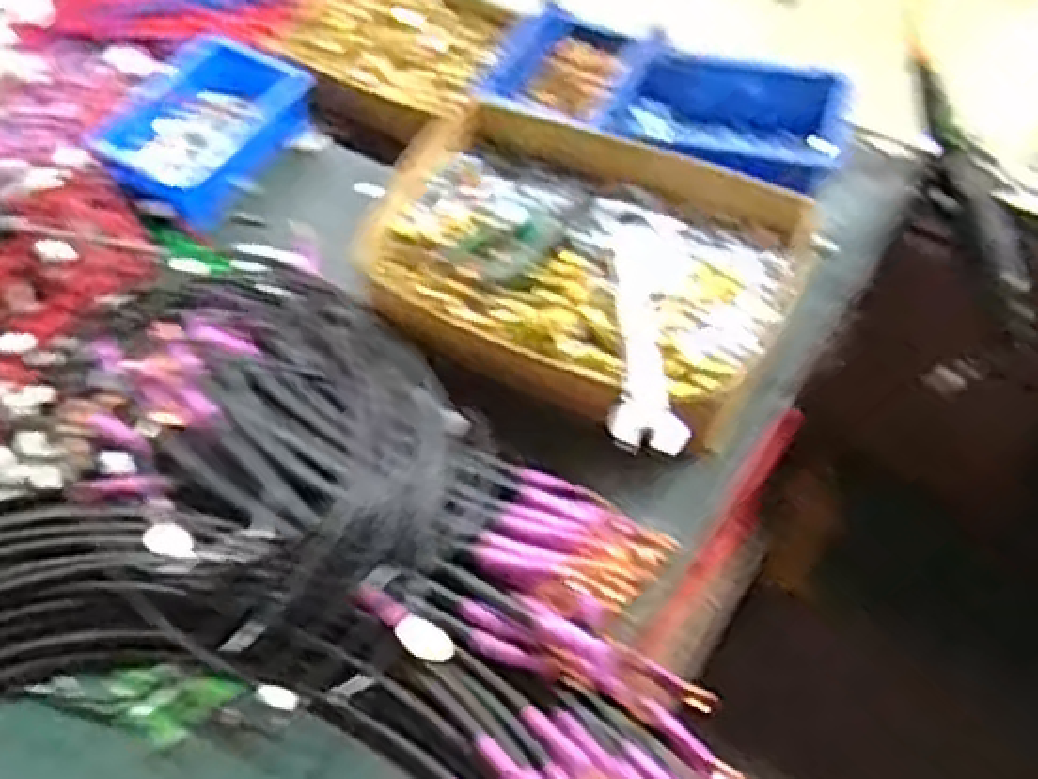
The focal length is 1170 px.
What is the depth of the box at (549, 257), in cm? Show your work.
Edges: (396, 161), (768, 347)
Real size ≈ 27.4 cm
Size in pixels = sqrt((768 - 396)^2 + (347 - 161)^2) = 416 px
Depth = focal length * real size / size in pixels = 1170 * 27.4 / 416 = 77.1 cm
